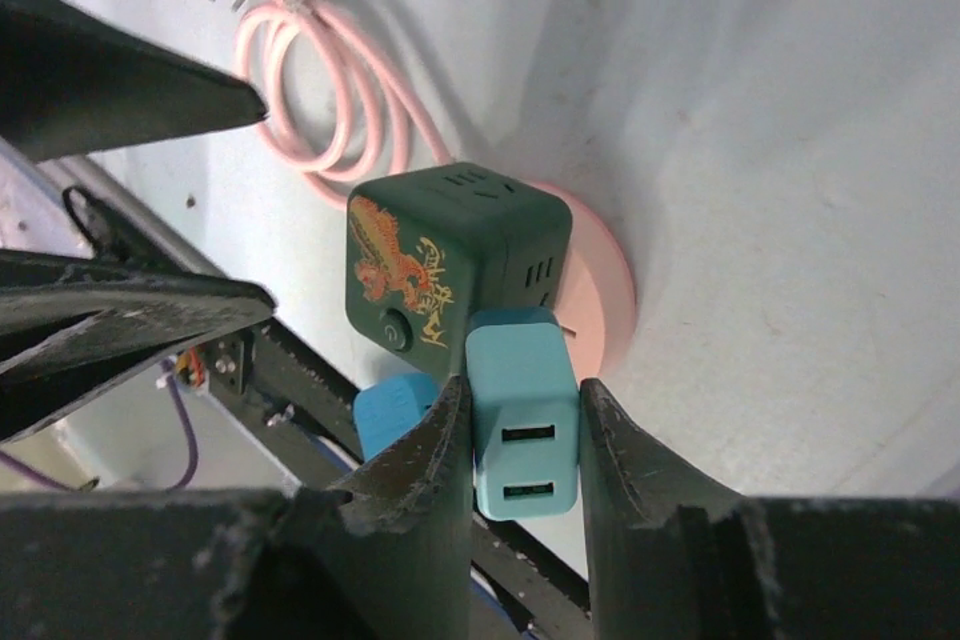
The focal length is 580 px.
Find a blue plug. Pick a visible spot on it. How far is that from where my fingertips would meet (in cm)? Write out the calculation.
Where the fingertips would meet: at (529, 390), depth ≈ 14.9 cm
Blue plug: at (518, 360), depth ≈ 14.0 cm
Ahead = object depth − fingertip depth = 14.0 − 14.9 = -0.9 cm
Right of the fingertips ≈ -0.3 cm
Down from the fingertips ≈ -0.8 cm
Total distance = √(ahead² + right² + down²) = √((-0.9)² + (-0.3)² + (-0.8)²) = 1.2 cm
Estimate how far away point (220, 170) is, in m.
0.363
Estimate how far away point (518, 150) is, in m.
0.243
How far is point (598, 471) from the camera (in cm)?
8.9
